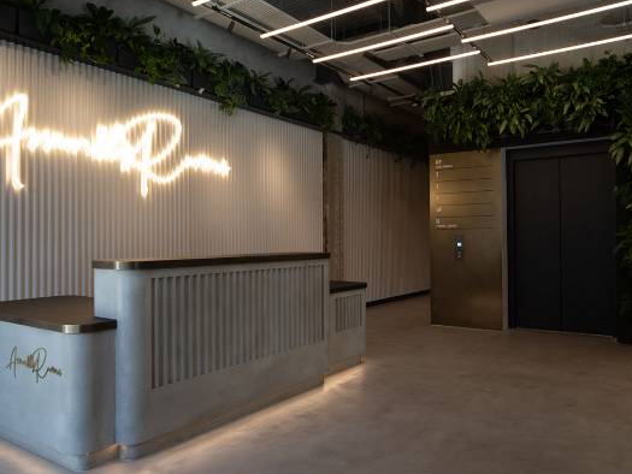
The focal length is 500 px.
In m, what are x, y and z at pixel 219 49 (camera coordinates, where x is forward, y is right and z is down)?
(7.40, -1.37, -2.72)

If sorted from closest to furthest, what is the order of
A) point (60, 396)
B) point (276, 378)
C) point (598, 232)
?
point (60, 396) < point (276, 378) < point (598, 232)

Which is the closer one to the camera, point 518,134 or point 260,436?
point 260,436

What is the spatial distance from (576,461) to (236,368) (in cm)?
236

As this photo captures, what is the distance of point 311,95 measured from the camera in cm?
830

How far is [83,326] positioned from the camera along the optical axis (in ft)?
9.90

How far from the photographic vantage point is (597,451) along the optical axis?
2972 mm

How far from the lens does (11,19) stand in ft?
16.0

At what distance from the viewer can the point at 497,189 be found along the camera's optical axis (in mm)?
6870

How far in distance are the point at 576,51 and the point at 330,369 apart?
5764 millimetres

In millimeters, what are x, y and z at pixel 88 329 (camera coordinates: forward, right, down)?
(3033, -1300, 531)

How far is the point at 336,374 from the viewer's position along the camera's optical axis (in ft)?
16.1

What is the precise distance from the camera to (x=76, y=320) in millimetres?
3169

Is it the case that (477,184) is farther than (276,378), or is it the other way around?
(477,184)

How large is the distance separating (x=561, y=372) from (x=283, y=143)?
5.24 m

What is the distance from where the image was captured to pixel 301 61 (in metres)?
8.79

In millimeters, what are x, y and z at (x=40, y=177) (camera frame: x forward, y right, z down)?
(5158, -2664, -584)

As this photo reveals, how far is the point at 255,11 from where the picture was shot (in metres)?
5.86

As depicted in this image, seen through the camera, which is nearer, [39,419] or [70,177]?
[39,419]

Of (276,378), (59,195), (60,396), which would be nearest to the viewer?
(60,396)

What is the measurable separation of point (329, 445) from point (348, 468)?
35 cm

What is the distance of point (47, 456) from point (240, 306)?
147 centimetres

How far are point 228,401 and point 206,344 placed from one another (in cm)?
47
